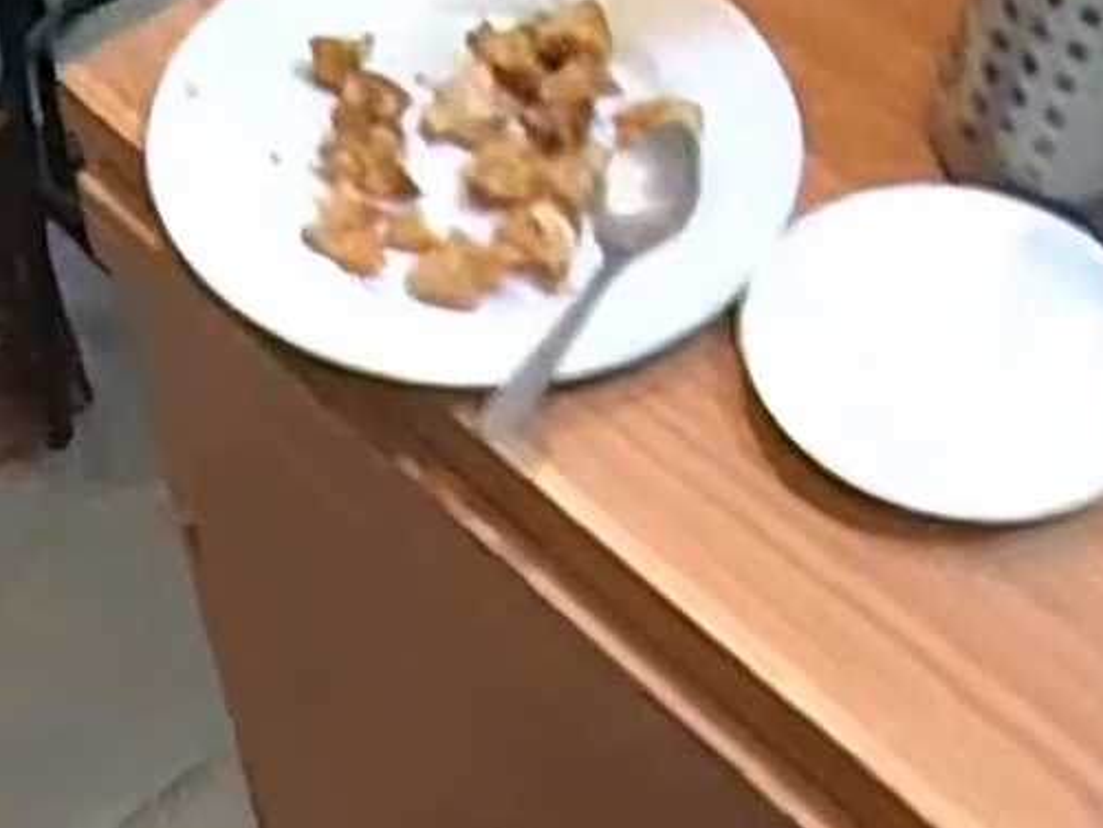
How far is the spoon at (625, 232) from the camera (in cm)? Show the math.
Opposite edges: (681, 122), (518, 441)
Actual span parallel to the image plane ≈ 13.4 cm
Span in pixels = √((681 − 518)² + (441 − 122)²) = 358 px
Focal length ≈ 1700 px
Depth = focal length × actual span ÷ span in pixels = 1700 × 13.4 ÷ 358 = 63.6 cm
